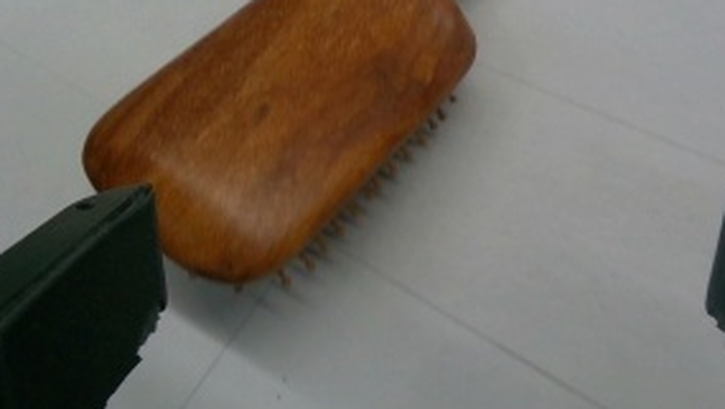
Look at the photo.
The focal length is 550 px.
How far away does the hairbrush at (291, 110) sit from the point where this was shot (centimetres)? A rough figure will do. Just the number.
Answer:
17
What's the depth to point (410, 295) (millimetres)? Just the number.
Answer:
187
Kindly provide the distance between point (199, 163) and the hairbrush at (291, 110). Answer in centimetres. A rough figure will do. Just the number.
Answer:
3
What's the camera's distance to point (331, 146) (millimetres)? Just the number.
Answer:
162
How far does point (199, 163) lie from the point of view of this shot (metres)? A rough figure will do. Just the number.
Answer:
0.16
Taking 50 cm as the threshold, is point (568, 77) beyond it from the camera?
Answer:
no
